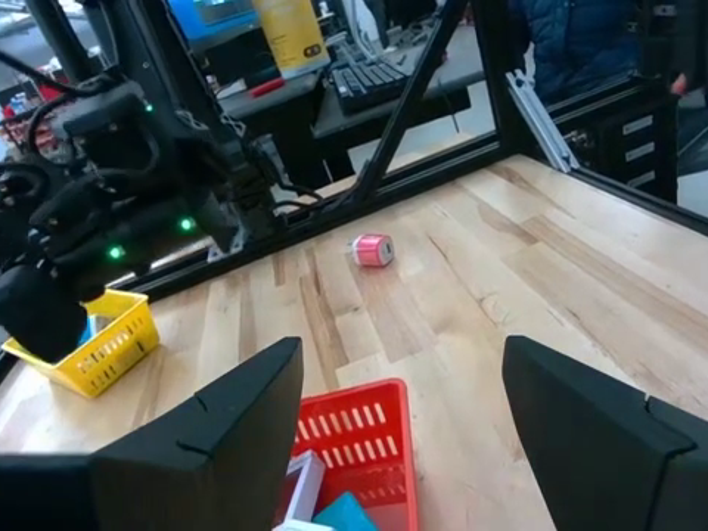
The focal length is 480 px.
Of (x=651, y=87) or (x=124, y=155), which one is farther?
(x=651, y=87)

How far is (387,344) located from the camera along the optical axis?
15.71 inches

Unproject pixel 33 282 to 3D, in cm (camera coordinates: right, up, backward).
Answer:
(-21.5, -1.1, -32.1)

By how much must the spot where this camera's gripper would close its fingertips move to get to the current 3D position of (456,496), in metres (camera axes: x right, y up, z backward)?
(0.045, -0.109, -0.155)

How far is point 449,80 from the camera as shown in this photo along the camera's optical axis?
86.0 centimetres

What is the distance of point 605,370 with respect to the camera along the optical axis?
0.985 ft

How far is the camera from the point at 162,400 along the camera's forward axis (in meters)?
0.44

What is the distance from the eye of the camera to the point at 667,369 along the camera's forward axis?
0.29 m

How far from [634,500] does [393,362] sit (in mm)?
320

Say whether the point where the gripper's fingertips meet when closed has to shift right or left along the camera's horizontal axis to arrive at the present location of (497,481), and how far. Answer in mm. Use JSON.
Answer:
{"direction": "right", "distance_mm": 68}

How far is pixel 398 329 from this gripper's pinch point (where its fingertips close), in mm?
305

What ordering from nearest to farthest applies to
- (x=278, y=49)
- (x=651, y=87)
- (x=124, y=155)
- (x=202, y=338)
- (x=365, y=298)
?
1. (x=124, y=155)
2. (x=365, y=298)
3. (x=202, y=338)
4. (x=651, y=87)
5. (x=278, y=49)

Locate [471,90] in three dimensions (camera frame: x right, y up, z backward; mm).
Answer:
(217, 323, -878)

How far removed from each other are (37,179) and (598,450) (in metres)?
0.38

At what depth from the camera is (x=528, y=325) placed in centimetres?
36.0

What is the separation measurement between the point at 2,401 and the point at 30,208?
0.33 m

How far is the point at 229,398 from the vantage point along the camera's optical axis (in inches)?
2.89

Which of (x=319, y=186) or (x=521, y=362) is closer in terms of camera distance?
(x=521, y=362)

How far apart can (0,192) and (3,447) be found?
278 millimetres

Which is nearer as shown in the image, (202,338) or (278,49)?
(202,338)

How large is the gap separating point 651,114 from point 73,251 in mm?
710

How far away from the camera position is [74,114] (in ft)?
1.05

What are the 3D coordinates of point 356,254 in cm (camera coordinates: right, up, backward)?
(0.3, 1.2, -51.7)

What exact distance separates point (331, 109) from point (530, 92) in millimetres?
487

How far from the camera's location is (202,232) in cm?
37.9

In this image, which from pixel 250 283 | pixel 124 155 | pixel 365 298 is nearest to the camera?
pixel 124 155

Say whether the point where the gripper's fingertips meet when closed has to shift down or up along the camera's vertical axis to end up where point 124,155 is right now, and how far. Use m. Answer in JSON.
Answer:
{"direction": "up", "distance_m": 0.097}
